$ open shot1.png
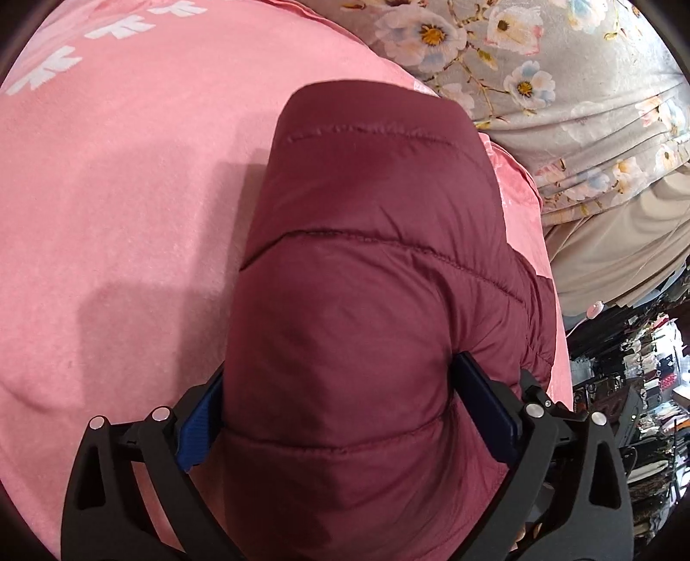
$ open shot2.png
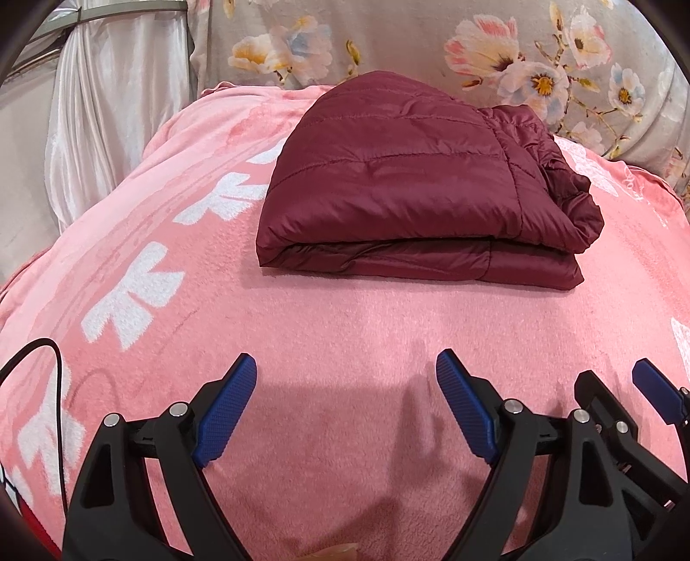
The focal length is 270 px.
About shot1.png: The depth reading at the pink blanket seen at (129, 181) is 11.7 cm.
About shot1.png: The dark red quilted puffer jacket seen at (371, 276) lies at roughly 8.2 cm from the camera.
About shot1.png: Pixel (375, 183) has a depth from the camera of 9.0 cm.
